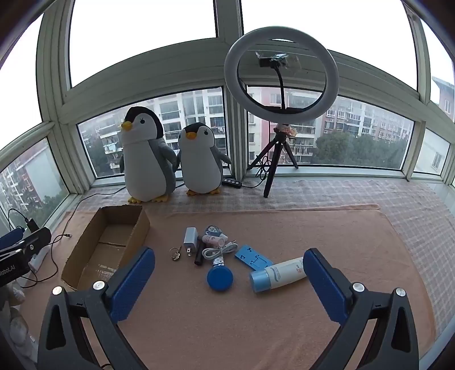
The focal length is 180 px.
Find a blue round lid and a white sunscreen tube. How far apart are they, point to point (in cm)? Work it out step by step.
Blue round lid: at (220, 278), depth ~ 30.4 cm
White sunscreen tube: at (285, 273), depth ~ 28.9 cm
Difference across the image ~ 11.9 cm
Depth difference = 30.4 - 28.9 = 1.5 cm
Total distance = sqrt(difference across the image**2 + depth difference**2) = sqrt(11.9**2 + 1.5**2) = 12.0 cm
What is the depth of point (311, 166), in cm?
61.6
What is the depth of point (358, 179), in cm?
57.0
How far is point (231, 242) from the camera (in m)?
0.369
